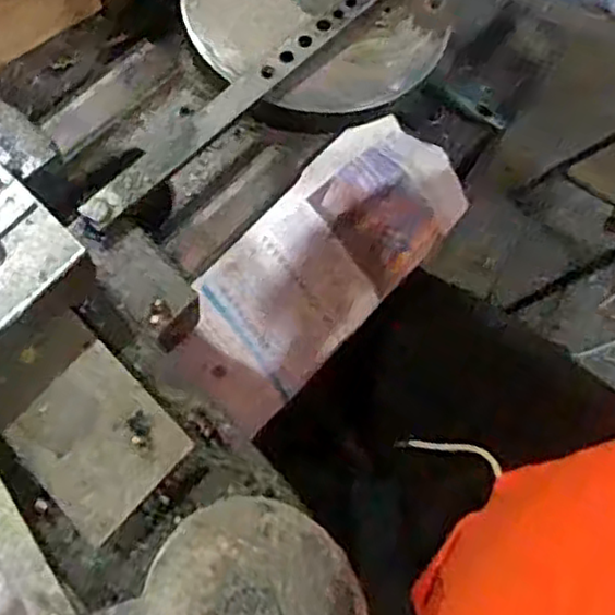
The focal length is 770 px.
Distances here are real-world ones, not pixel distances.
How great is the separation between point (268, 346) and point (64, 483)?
0.211 m

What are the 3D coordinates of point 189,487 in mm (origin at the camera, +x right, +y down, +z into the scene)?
(-63, 88, 419)

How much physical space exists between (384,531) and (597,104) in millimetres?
1183

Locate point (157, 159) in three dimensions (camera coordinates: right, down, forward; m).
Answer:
(-0.092, -0.091, 0.452)

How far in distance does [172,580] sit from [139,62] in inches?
12.49

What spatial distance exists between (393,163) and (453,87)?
10.4 centimetres

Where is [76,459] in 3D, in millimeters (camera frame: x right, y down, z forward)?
(-119, 73, 404)

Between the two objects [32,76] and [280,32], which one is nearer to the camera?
[280,32]

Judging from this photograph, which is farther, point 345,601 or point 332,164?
point 332,164

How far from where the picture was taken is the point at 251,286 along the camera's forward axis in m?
0.574

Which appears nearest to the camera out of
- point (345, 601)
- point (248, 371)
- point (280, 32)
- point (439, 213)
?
point (345, 601)

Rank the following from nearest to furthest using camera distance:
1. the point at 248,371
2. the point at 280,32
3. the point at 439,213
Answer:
the point at 280,32 → the point at 248,371 → the point at 439,213

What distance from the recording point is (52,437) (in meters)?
0.404

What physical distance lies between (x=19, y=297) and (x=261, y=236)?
0.756 ft

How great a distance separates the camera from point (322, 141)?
0.530 m

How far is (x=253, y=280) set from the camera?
57.5 cm

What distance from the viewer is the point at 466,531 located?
49.9 cm

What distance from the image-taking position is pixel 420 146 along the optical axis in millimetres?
646

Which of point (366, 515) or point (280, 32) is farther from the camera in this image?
point (366, 515)

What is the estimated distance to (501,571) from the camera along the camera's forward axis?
1.339 feet

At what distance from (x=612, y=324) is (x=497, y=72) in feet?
2.792

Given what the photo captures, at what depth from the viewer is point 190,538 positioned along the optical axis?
1.285 ft

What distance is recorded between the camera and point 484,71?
0.679m
